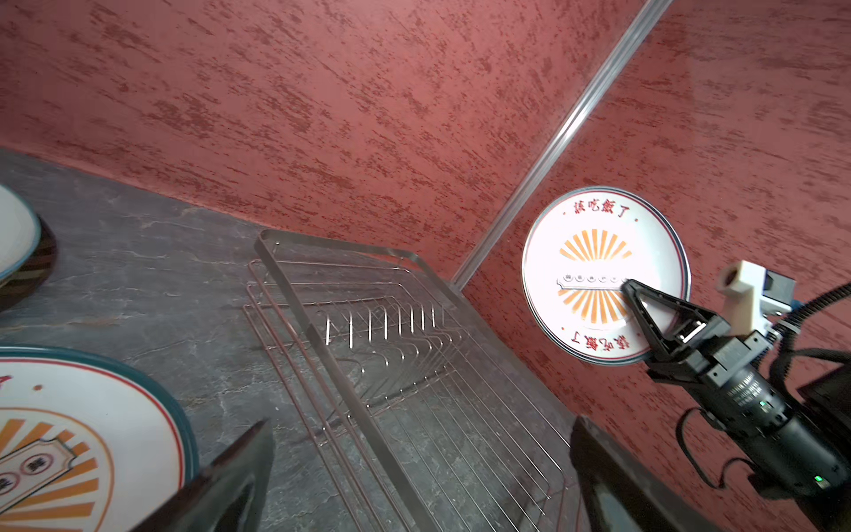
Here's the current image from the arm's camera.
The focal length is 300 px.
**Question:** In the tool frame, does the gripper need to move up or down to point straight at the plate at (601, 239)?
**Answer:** down

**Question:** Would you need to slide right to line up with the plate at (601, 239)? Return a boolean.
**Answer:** true

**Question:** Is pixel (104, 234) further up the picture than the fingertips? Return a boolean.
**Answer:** true

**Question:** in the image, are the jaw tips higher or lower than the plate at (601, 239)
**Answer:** lower

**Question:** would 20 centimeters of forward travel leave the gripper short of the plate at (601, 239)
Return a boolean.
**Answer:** true

